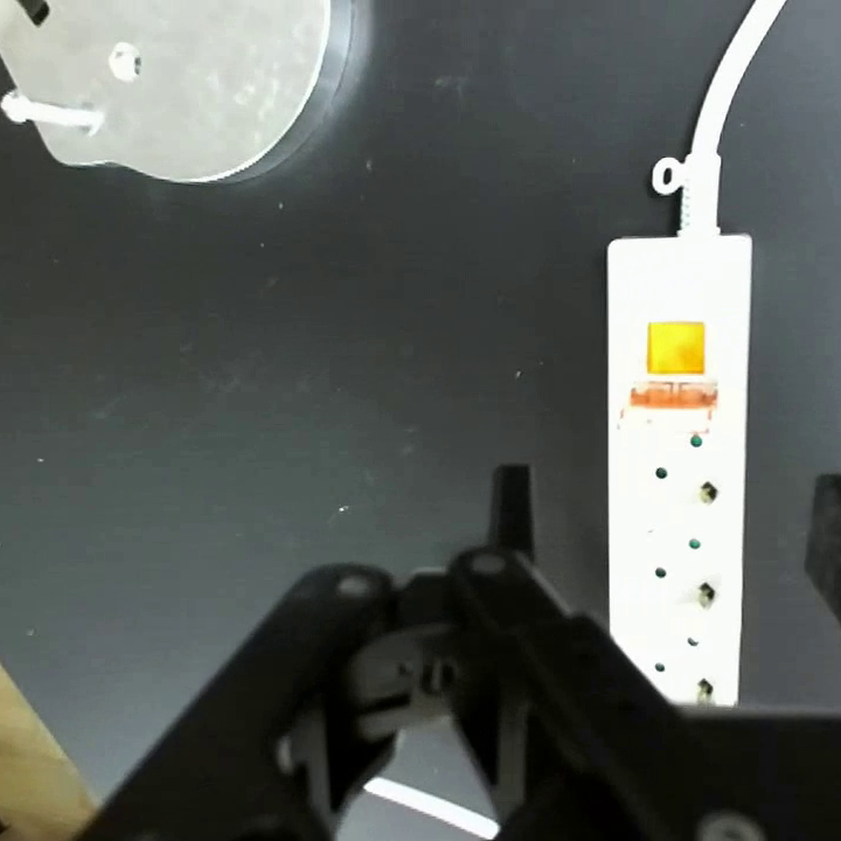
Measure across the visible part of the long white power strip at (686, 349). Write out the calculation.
Physical size ≈ 5.5 cm
Opposite edges: (607, 344), (747, 353)
Size in the image = √((747 − 607)² + (353 − 344)²) = 140 px
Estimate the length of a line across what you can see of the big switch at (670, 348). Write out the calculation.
Physical size ≈ 2.2 cm
Opposite edges: (647, 348), (704, 348)
Size in the image = 704 − 647 = 57 px
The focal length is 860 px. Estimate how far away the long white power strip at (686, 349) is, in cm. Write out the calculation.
Distance from the camera = focal length × physical size ÷ size in the image = 860 × 5.5 ÷ 140 = 33.8 cm
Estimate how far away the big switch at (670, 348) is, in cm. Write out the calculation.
Distance from the camera = focal length × physical size ÷ size in the image = 860 × 2.2 ÷ 57 = 33.2 cm
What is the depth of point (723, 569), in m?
0.355
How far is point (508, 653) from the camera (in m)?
0.098
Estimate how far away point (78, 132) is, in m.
0.393
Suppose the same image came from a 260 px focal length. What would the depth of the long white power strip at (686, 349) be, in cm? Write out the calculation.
Distance from the camera = focal length × physical size ÷ size in the image = 260 × 5.5 ÷ 140 = 10.2 cm
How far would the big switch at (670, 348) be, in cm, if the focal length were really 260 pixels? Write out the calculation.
Distance from the camera = focal length × physical size ÷ size in the image = 260 × 2.2 ÷ 57 = 10.0 cm
